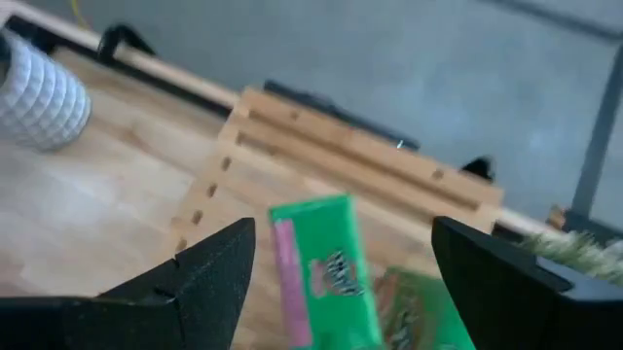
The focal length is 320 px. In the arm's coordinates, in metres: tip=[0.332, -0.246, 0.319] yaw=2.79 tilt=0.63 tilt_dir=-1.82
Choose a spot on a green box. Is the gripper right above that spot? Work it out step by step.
Green box: at (321, 262)
Where the gripper would land: (346, 236)
Offset right in the image ≈ -0.012 m
Offset up in the image ≈ -0.012 m
Image right, in the arm's axes = (cos(yaw), sin(yaw)) = (cos(2.79), sin(2.79)) = (-0.939, 0.344)
Image up, in the arm's axes = (-sin(yaw), cos(yaw)) = (-0.344, -0.939)
Move = offset right × image right + offset up × image up = -0.012 × (-0.939, 0.344) + (-0.012) × (-0.344, -0.939) = (0.015, 0.007) m
New position = tip + move = (0.332, -0.246) + (0.015, 0.007) = (0.347, -0.239) m
Length of the move = √(0.015² + 0.007²) = 0.017 m
Lined up (within 0.02 m)? 0.017 < 0.02, so yes
